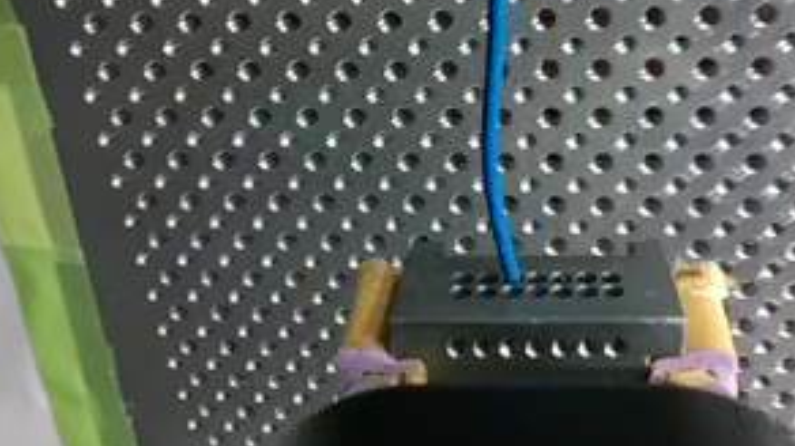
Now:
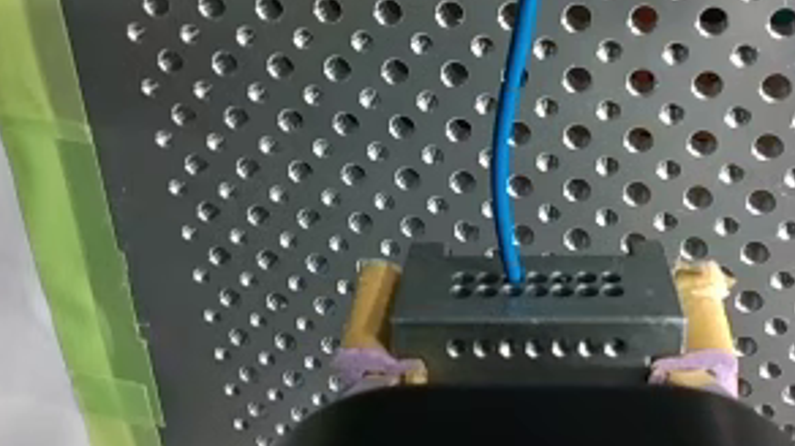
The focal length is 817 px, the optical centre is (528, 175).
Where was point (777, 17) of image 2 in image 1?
[599, 157]
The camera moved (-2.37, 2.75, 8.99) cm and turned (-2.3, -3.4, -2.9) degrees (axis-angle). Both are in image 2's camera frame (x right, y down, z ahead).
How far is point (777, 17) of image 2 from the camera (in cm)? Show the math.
Same point in image 1: (599, 157)
Lens distortion: small
With the camera's turn undone = (599, 157) rotated by (2.3, 3.4, 2.9) degrees = (650, 129)
Parallax in x = 650 - 777 = -127 px
Pixels from centre = 650 - 528 = 122 px
Depth = (focal length × move right - pixels from centre × move ahead) / parallax = (817 × (-2.37) - 122 × 8.99) / (-127) = (-1936.29 - 1096.78) / (-127) = -3033.07 / (-127) = 23.9 cm
